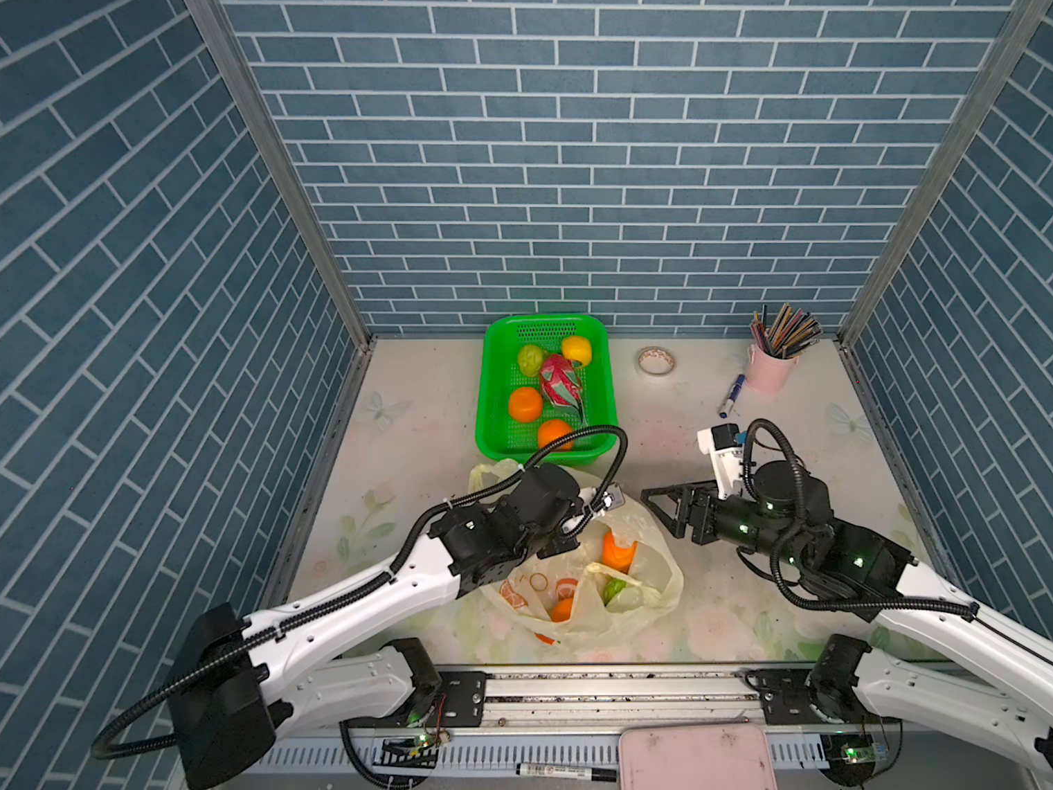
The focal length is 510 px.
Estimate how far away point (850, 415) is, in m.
1.10
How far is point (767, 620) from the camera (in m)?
0.83
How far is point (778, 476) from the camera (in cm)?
53.9
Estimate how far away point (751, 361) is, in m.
1.09
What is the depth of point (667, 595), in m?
0.73
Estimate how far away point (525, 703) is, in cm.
76.2
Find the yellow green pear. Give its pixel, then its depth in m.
(531, 358), 1.109 m
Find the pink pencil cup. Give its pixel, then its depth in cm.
(766, 374), 110.6 cm
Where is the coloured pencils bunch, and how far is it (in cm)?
(786, 336), 107.6 cm
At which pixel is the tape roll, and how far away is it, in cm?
(655, 361), 118.8 cm
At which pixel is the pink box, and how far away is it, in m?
(697, 757), 0.688 m
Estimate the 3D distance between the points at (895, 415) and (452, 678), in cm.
100.5
